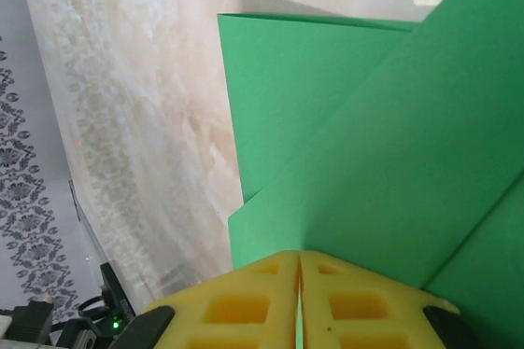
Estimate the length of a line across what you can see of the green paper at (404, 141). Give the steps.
Actual span ~ 3.0 cm
Opposite edges: (354, 93), (482, 216)
Span in the image = sqrt((482 - 354)**2 + (216 - 93)**2) = 178 px
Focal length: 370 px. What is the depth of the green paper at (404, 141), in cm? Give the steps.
Distance from the camera = focal length * actual span / span in the image = 370 * 3.0 / 178 = 6.2 cm
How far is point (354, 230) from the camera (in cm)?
7.8
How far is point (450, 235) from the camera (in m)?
0.062
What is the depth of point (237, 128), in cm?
10.6
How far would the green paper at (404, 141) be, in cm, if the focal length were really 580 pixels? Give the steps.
Distance from the camera = focal length * actual span / span in the image = 580 * 3.0 / 178 = 9.8 cm
